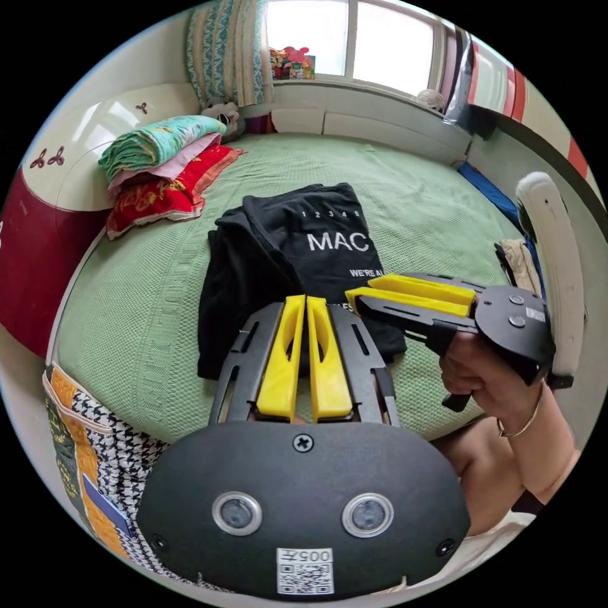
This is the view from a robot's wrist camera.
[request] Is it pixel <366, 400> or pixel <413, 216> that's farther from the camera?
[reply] pixel <413, 216>
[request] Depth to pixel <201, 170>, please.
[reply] about 48.2 cm
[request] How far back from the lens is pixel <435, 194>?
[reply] about 57.0 cm
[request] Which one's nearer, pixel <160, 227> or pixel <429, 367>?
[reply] pixel <429, 367>
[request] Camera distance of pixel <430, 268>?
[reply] about 35.0 cm
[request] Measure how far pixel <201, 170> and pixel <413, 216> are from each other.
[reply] about 76.8 cm
